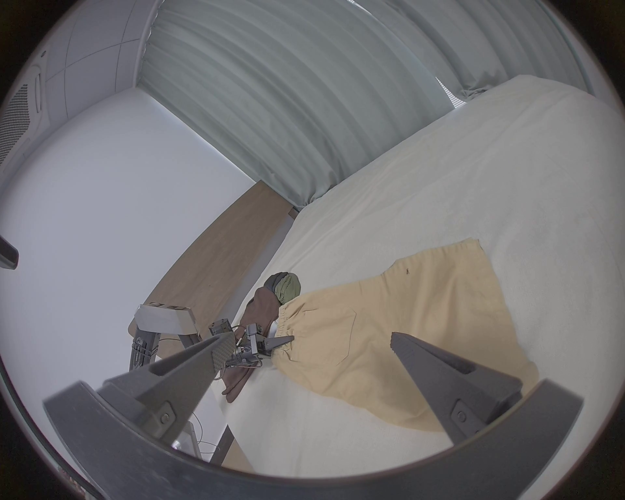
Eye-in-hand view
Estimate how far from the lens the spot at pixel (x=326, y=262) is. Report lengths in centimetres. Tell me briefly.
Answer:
I'd estimate 57.0 cm.
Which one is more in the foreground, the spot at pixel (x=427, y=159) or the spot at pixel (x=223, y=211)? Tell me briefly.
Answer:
That's the spot at pixel (x=427, y=159).
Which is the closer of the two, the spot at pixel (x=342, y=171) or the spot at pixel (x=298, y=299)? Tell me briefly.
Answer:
Pretty sure it's the spot at pixel (x=298, y=299).
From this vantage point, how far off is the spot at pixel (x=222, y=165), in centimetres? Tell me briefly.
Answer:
Its depth is about 130.0 cm.
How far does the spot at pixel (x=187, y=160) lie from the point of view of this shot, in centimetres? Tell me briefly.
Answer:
Looks like 110.1 cm.
